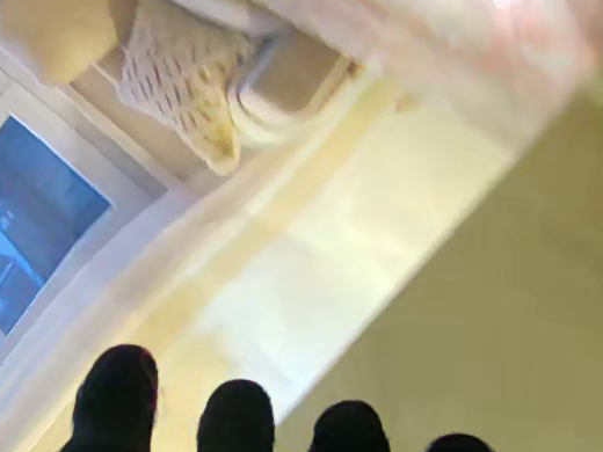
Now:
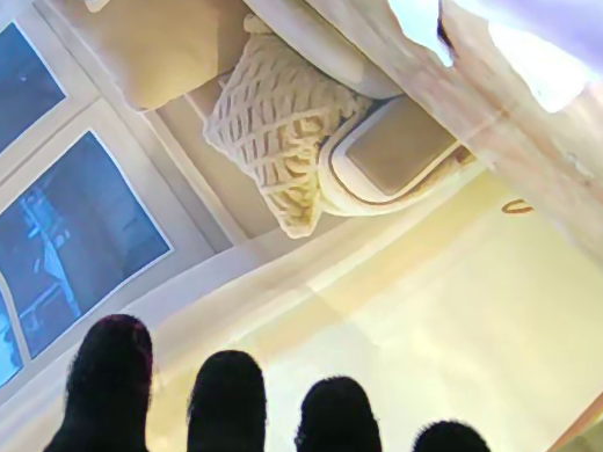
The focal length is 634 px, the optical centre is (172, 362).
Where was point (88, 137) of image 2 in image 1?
[10, 121]
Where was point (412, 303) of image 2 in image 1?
[336, 203]
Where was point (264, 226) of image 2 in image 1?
[193, 168]
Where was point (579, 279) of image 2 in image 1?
[467, 150]
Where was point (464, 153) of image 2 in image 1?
[353, 66]
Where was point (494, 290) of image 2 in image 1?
[401, 176]
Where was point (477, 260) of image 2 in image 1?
[381, 154]
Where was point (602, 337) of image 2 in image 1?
hidden
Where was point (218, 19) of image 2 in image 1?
out of view
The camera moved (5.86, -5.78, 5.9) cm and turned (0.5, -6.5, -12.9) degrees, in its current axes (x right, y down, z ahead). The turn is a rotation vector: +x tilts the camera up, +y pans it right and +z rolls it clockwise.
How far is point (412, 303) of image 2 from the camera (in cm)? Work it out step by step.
Same point in image 1: (336, 203)
Lens distortion: small
Corrected for the turn = (336, 203) rotated by (-0.5, 6.5, 12.9) degrees = (447, 253)
Parallax in y = 253 - 303 = -50 px
Pixels from centre = 253 - 362 = -109 px
Depth = (focal length * move down - pixels from centre * move ahead) / parallax = (634 * (-5.78) - (-109) * 5.9) / (-50) = (-3664.52 - (-643.1)) / (-50) = -3021.42 / (-50) = 60.4 cm
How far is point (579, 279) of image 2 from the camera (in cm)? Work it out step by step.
Same point in image 1: (467, 150)
Lens distortion: small
Corrected for the turn = (467, 150) rotated by (-0.5, 6.5, 12.9) degrees = (602, 226)
Parallax in y = 226 - 279 = -53 px
Pixels from centre = 226 - 362 = -136 px
Depth = (focal length * move down - pixels from centre * move ahead) / parallax = (634 * (-5.78) - (-136) * 5.9) / (-53) = (-3664.52 - (-802.4)) / (-53) = -2862.12 / (-53) = 54.0 cm
